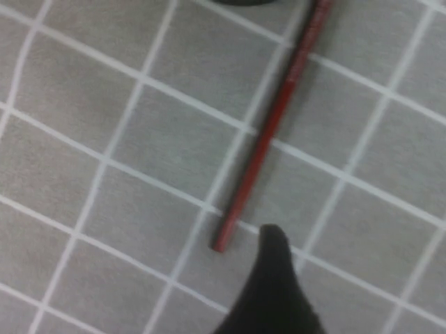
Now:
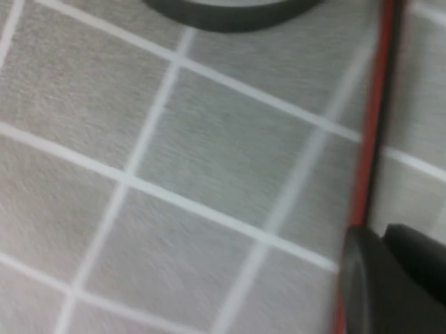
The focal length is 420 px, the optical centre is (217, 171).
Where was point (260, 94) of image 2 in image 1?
[250, 23]
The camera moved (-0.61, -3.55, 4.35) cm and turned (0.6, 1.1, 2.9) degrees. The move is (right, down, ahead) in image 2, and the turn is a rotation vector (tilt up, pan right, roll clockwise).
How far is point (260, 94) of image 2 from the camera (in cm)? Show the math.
Same point in image 1: (250, 23)
Lens distortion: small
With the camera's turn undone = (250, 23) rotated by (-0.6, -1.1, -2.9) degrees = (234, 27)
Parallax in y = 27 - 94 = -67 px
Pixels from centre = 27 - 171 = -144 px
Depth = (focal length * move down - pixels from centre * move ahead) / parallax = (420 * (-3.55) - (-144) * 4.35) / (-67) = (-1491 - (-626.4)) / (-67) = -864.6 / (-67) = 12.9 cm
